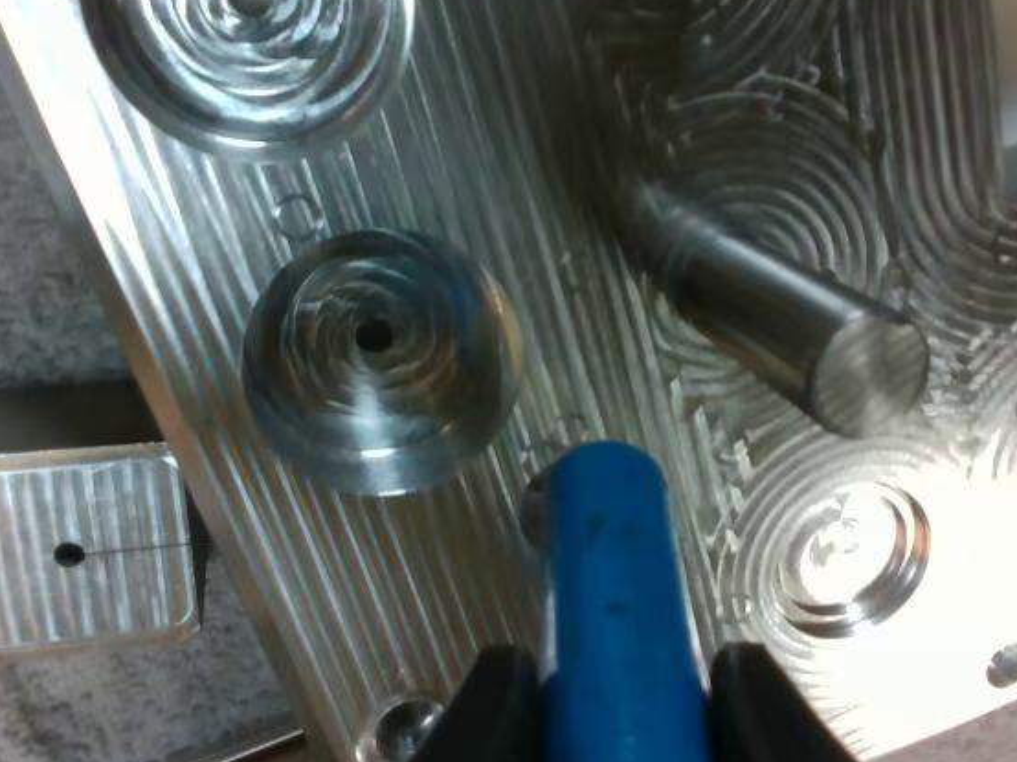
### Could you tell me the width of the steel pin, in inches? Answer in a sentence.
From the image, the width of the steel pin is estimated at 0.6 inches.

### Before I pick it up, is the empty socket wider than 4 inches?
No

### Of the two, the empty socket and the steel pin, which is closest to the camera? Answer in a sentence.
The nearer to the camera, of the empty socket and the steel pin, is the steel pin.

